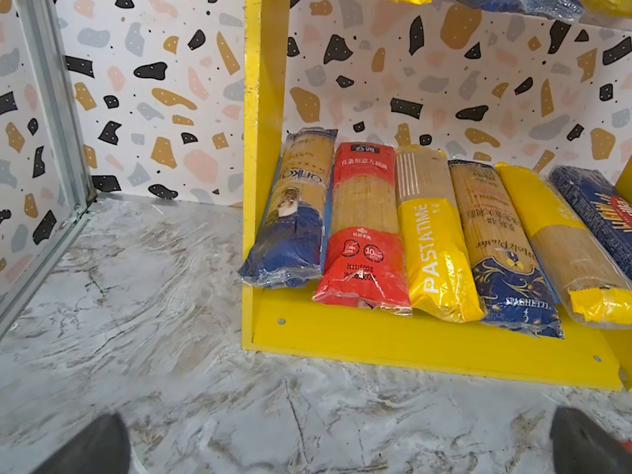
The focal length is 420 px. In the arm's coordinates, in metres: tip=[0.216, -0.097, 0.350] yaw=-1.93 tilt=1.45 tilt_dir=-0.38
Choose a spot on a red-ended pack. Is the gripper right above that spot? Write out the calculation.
Red-ended pack: pixel (365, 280)
Where the gripper would land: below the picture
Offset right in the picture ~ 0.051 m
Offset up in the picture ~ 0.232 m
Picture right, in the arm's axes = (cos(yaw), sin(yaw)) = (cos(-1.93), sin(-1.93)) = (-0.352, -0.936)
Picture up, in the arm's axes = (-sin(yaw), cos(yaw)) = (0.936, -0.352)
Move = offset right * picture right + offset up * picture up = 0.051 * (-0.352, -0.936) + 0.232 * (0.936, -0.352) = (0.199, -0.129) m
Target = tip + move = (0.216, -0.097) + (0.199, -0.129) = (0.415, -0.226) m
Distance to move = sqrt(0.199**2 + (-0.129)**2) = 0.237 m
Lined up (within 0.02 m)? 0.237 >= 0.02, so no
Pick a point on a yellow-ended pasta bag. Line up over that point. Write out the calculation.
Yellow-ended pasta bag: pixel (440, 283)
Where the gripper would land: below the picture
Offset right in the picture ~ 0.123 m
Offset up in the picture ~ 0.238 m
Picture right, in the arm's axes = (cos(yaw), sin(yaw)) = (cos(-1.93), sin(-1.93)) = (-0.352, -0.936)
Picture up, in the arm's axes = (-sin(yaw), cos(yaw)) = (0.936, -0.352)
Move = offset right * picture right + offset up * picture up = 0.123 * (-0.352, -0.936) + 0.238 * (0.936, -0.352) = (0.179, -0.199) m
Target = tip + move = (0.216, -0.097) + (0.179, -0.199) = (0.395, -0.296) m
Distance to move = sqrt(0.179**2 + (-0.199)**2) = 0.268 m
Already lined up (within 0.02 m)? 0.268 >= 0.02, so no
